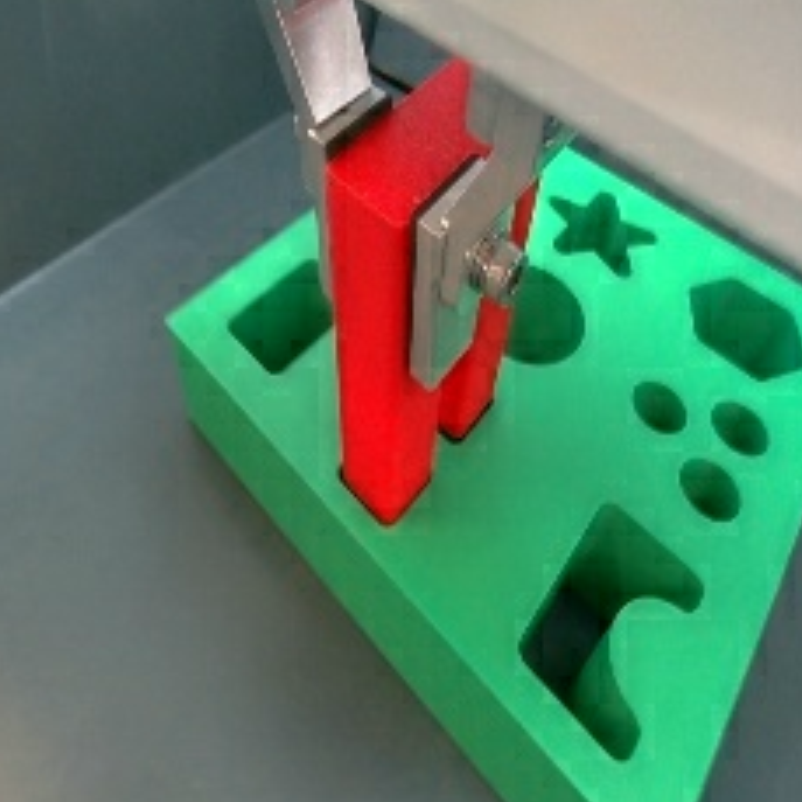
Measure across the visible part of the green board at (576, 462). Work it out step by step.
Physical size: about 23.6 cm
Edge pixels: (368, 635), (792, 285)
Apparent size = sqrt((792 - 368)^2 + (635 - 285)^2) = 550 px
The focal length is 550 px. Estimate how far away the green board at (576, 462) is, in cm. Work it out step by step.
Depth = focal length * physical size / apparent size = 550 * 23.6 / 550 = 23.6 cm
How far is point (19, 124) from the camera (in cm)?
29.4
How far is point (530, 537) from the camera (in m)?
0.189
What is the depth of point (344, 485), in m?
0.197
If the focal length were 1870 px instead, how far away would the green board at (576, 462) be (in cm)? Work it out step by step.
Depth = focal length * physical size / apparent size = 1870 * 23.6 / 550 = 80.2 cm
